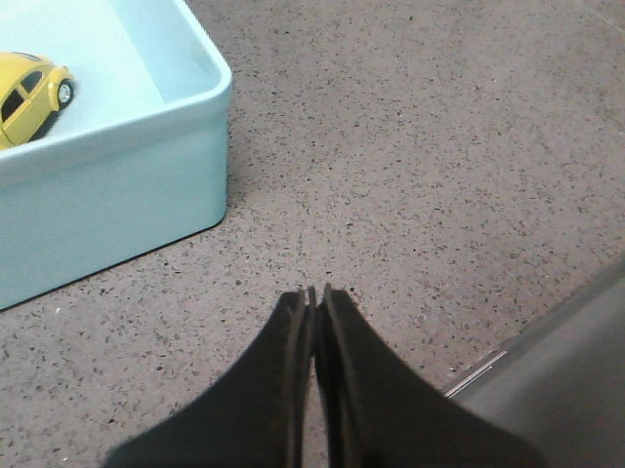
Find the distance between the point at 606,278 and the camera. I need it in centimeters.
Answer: 27.0 centimeters
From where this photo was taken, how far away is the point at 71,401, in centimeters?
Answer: 21.6 centimeters
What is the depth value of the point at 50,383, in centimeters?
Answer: 22.0 centimeters
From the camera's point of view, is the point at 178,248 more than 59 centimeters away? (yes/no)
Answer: No
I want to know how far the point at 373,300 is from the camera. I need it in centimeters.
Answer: 25.3 centimeters
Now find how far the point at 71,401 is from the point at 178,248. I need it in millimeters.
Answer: 87 millimeters
